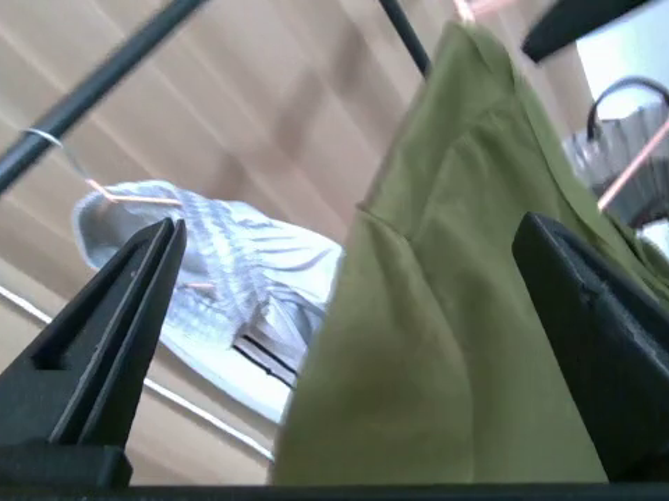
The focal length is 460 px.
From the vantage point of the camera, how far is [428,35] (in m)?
0.818

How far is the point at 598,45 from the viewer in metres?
1.141

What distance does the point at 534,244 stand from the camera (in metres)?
0.144

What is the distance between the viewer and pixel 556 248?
0.135m

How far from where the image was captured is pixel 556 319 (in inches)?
5.32
